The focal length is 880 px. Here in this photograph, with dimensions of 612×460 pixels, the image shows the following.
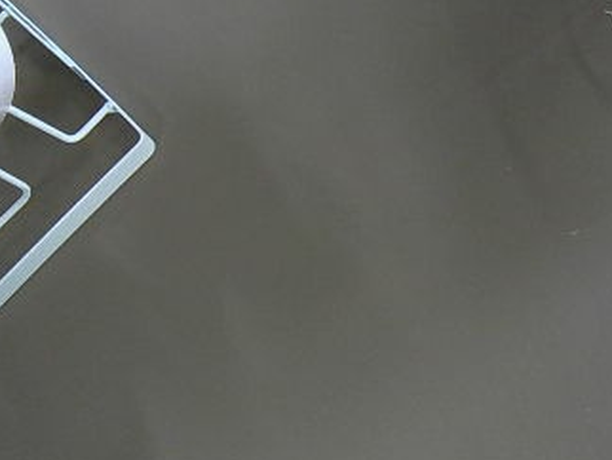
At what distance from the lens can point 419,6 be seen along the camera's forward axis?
0.435 meters

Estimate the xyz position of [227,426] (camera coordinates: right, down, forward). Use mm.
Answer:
(-36, 90, 404)

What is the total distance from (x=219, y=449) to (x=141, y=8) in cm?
22.4

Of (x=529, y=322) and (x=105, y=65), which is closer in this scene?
(x=529, y=322)

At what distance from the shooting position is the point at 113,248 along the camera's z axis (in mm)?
440

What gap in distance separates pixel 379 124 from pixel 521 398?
14.5cm

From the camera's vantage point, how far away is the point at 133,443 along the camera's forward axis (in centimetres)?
41.2

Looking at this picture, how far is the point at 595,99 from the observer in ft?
1.320

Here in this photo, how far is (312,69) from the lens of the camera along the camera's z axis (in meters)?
0.440

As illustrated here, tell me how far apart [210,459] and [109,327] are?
0.080 metres

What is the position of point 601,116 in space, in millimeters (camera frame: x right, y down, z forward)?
(135, -52, 400)

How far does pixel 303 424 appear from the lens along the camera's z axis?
39.5cm

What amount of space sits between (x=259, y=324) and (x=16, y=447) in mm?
129

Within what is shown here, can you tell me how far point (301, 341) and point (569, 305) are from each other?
0.402 ft

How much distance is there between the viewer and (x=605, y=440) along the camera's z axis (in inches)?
14.26

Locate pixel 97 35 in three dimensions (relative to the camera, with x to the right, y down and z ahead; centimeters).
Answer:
(-10.3, -9.6, 47.1)

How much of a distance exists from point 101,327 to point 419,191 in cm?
16.3

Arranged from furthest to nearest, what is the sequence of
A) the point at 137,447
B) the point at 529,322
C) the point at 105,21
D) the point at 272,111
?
the point at 105,21
the point at 272,111
the point at 137,447
the point at 529,322

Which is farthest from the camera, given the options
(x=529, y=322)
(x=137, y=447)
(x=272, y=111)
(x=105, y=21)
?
(x=105, y=21)

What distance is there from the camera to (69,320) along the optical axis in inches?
17.14

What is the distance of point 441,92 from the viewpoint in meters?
0.421

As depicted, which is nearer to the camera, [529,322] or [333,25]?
[529,322]
